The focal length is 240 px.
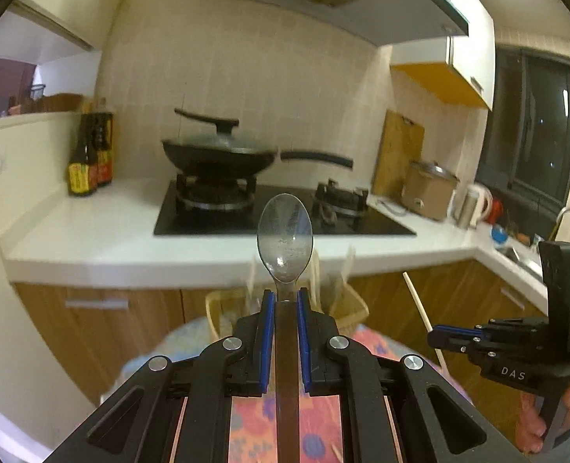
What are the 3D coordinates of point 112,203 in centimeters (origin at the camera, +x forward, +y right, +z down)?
(51.3, -45.2, -7.7)

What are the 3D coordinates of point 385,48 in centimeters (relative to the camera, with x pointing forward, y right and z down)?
(85.7, 49.3, -91.2)

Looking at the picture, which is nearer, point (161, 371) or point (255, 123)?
point (161, 371)

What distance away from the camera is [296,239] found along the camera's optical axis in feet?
0.438

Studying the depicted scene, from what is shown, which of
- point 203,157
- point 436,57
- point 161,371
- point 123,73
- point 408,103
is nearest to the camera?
point 161,371

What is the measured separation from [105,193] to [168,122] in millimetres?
346

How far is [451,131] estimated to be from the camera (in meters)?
1.119

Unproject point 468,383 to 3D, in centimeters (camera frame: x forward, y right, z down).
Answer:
(64.8, 79.2, 64.9)

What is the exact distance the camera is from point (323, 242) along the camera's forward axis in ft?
1.679

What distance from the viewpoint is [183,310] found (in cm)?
41.1

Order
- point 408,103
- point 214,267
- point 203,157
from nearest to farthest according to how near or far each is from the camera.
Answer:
point 214,267, point 203,157, point 408,103

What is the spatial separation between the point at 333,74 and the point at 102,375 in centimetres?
132.8

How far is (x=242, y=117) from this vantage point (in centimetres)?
83.0

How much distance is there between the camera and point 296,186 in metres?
1.034

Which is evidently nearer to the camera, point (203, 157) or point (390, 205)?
point (203, 157)

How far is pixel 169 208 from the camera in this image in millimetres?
528

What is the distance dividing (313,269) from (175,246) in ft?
0.809

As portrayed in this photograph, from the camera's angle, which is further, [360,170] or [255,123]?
[360,170]

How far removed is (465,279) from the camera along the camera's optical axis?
2.642ft

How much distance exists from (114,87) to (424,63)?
4.073 feet

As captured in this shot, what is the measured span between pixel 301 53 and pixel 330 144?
0.427 m

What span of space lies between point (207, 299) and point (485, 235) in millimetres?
1395

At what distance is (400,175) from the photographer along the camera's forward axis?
3.817 ft
